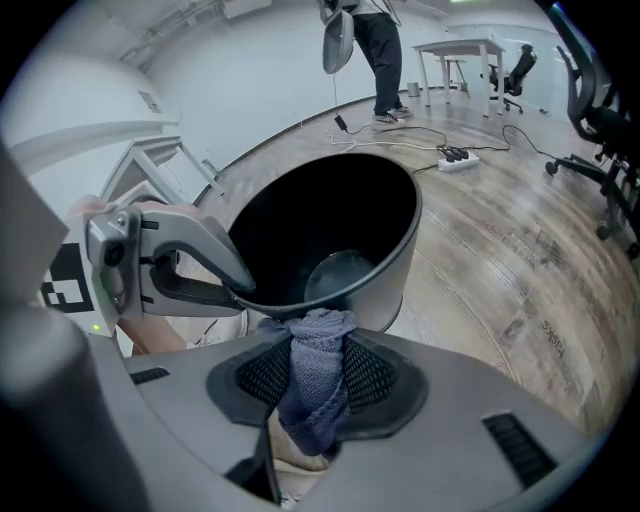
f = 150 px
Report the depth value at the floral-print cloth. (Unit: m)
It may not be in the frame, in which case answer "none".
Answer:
none
